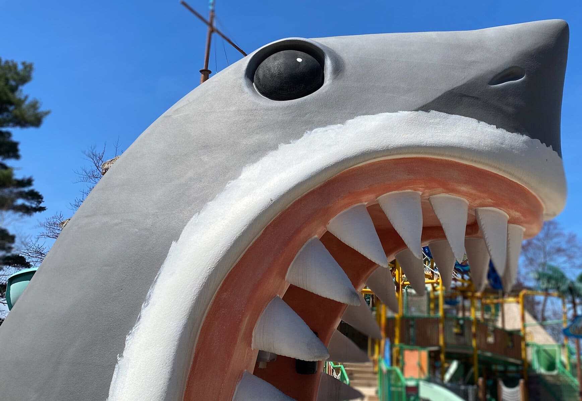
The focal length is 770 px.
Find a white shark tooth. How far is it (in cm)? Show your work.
Pixel: (286, 334)
Opposite edges: (259, 317), (326, 358)
Span in pixels = √((326 − 259)² + (358 − 317)²) = 79 px
Real span ≈ 33.3 cm
Distance from the camera = focal length × real span / span in pixels = 770 × 33.3 / 79 = 324.6 cm
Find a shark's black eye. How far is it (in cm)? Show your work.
Pixel: (288, 75)
Opposite edges: (254, 80), (323, 71)
Span in pixels = √((323 − 254)² + (80 − 71)²) = 70 px
Real span ≈ 31.7 cm
Distance from the camera = focal length × real span / span in pixels = 770 × 31.7 / 70 = 348.7 cm
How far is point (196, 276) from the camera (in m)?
3.10
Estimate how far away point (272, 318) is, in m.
3.26
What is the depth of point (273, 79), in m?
3.53
